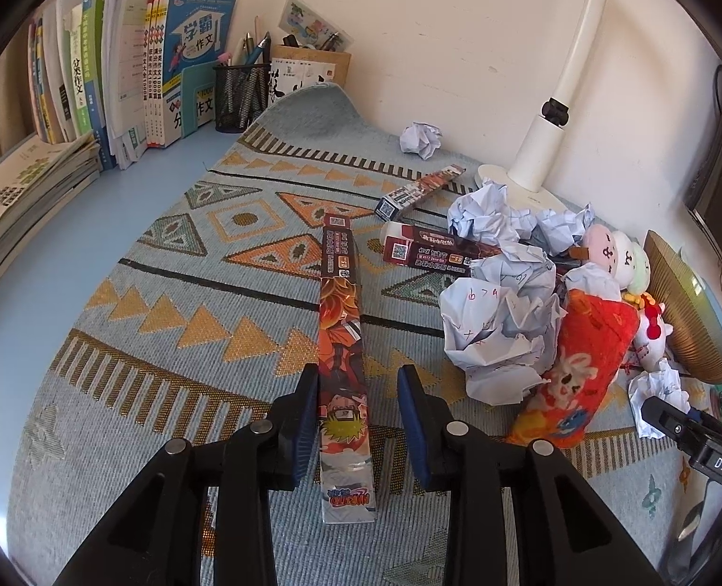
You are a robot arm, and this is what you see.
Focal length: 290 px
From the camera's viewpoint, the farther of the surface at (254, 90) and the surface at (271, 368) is the surface at (254, 90).
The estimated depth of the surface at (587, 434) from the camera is 13 cm.
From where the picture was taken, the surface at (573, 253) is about 19 cm away.
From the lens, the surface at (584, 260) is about 19 cm away.
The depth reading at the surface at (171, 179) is 22 cm.
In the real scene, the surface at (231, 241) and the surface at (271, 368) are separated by 10 cm, point to point.
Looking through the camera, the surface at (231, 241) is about 18 cm away.
